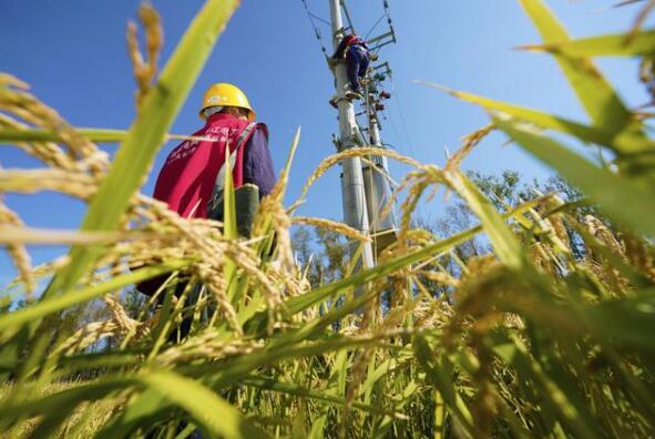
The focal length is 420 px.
Q: So which is further, the shoulder strap or pixel (x=630, y=47)?
A) pixel (x=630, y=47)
B) the shoulder strap
A: B
Q: distance from camera to pixel (x=577, y=170)?
A) 0.059 metres
B) 0.272 metres
C) 0.583 metres
D) 0.127 metres
A: C
Q: When you look at this picture and think about how far things are from the camera, which would you say is nearer, the worker in yellow helmet located at (x=208, y=170) or pixel (x=153, y=246)?
A) the worker in yellow helmet located at (x=208, y=170)
B) pixel (x=153, y=246)
A: B
Q: What's the additional depth of the red safety vest located at (x=203, y=165) compared with pixel (x=518, y=294)?
A) 2.954 metres
B) 6.120 metres
C) 1.426 metres
D) 0.688 metres
A: C
Q: Judging from the image, how far is the red safety vest located at (x=203, y=165) from the shoulder strap located at (x=232, y=164)?
A) 0.174 metres
B) 0.257 metres
C) 0.117 metres
D) 0.382 metres
A: B
